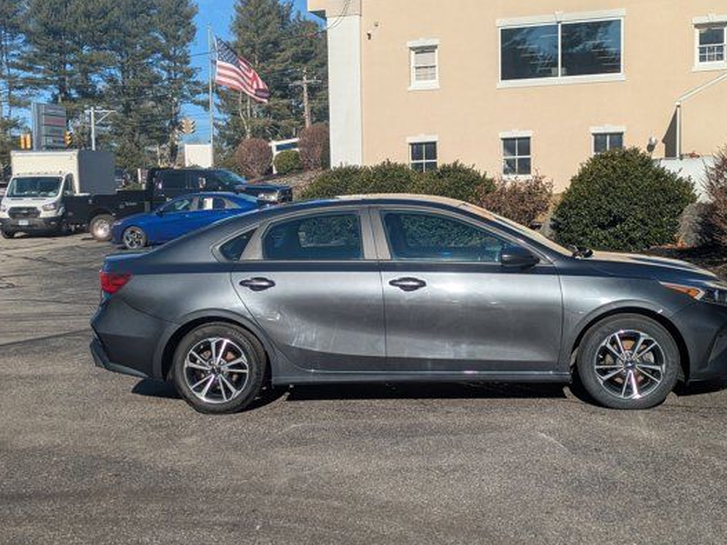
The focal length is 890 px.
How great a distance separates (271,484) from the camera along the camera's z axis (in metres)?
5.16

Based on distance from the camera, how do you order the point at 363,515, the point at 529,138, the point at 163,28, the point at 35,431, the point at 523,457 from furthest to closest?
the point at 163,28 → the point at 529,138 → the point at 35,431 → the point at 523,457 → the point at 363,515

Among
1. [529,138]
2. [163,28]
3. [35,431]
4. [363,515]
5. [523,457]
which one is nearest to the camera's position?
[363,515]

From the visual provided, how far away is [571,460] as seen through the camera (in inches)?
212

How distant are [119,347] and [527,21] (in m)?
23.3

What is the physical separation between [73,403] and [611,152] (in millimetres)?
11432

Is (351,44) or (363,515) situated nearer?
(363,515)

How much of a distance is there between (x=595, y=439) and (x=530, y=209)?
522 inches

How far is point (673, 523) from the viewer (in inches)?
173

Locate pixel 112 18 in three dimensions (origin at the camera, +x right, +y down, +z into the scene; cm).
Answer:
(-1891, -1912, 6820)

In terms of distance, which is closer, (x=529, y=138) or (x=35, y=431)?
(x=35, y=431)

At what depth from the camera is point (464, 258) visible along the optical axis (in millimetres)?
6645

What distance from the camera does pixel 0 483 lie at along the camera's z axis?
540cm

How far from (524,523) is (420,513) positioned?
54 centimetres

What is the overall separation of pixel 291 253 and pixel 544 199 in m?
13.2

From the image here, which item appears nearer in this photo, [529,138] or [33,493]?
[33,493]

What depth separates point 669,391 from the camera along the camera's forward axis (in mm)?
6466

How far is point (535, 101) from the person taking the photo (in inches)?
1087

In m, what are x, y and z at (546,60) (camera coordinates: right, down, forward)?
(5.66, -6.55, 27.53)

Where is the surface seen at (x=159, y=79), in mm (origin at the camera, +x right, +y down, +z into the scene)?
(-16613, -15722, 73535)

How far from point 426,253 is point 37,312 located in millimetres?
8310

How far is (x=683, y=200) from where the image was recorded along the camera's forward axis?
14963 mm

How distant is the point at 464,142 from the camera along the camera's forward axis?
1128 inches
